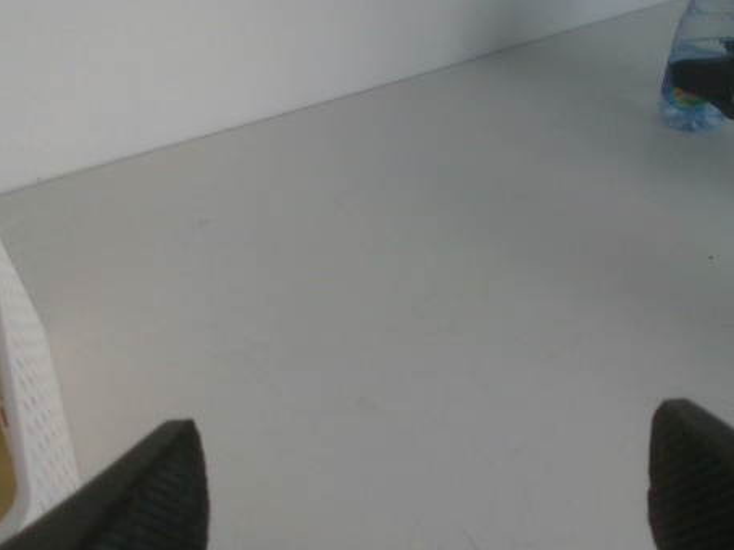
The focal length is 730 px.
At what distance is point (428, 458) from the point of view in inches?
17.56

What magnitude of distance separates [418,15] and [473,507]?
470 mm

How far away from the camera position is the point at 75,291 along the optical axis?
574mm

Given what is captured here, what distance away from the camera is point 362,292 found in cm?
54.4

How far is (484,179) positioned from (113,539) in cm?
55.9

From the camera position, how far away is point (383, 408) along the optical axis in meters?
0.474

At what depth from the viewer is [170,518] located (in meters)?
0.101

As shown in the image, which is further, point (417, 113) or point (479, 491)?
point (417, 113)

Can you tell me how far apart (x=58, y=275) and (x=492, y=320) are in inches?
13.30

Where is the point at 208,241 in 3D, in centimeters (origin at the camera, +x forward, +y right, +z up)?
(59.9, -12.7, 2.7)

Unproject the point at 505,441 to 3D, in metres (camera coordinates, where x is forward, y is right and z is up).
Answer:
(0.450, 0.086, -0.104)

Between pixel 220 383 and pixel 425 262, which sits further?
pixel 425 262

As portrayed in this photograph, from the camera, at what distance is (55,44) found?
0.589 meters

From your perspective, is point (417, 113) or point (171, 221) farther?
point (417, 113)

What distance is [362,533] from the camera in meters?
0.418

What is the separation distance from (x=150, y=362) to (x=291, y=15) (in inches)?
12.80

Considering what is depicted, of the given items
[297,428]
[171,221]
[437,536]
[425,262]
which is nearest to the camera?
[437,536]

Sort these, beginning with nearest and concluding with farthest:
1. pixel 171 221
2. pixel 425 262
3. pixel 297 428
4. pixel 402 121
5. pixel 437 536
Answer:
pixel 437 536, pixel 297 428, pixel 425 262, pixel 171 221, pixel 402 121

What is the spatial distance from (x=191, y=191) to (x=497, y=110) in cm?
28.9

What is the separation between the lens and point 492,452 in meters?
0.445

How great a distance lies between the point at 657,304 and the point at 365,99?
13.78 inches

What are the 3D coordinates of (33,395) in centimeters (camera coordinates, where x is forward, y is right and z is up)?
(38.4, -16.8, -6.1)

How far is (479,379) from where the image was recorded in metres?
0.483
